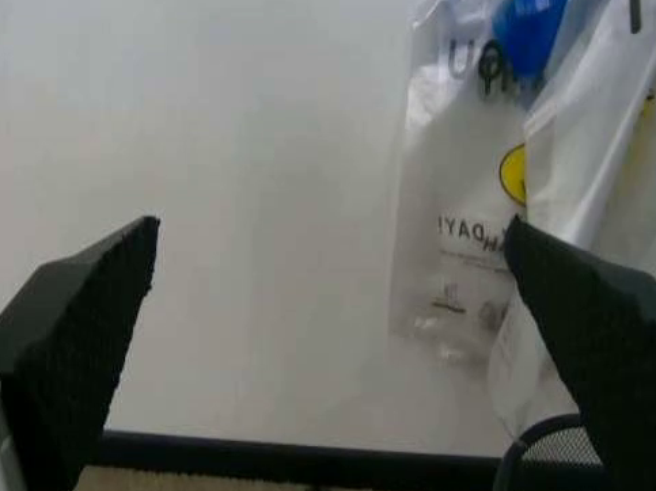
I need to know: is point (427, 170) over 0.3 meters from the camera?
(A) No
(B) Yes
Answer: B
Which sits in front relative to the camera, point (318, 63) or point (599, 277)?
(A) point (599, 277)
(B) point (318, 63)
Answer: A
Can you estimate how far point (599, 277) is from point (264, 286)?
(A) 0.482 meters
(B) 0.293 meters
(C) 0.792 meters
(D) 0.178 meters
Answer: A
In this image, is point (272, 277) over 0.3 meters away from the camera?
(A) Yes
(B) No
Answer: A
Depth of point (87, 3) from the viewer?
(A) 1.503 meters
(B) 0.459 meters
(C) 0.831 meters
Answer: B
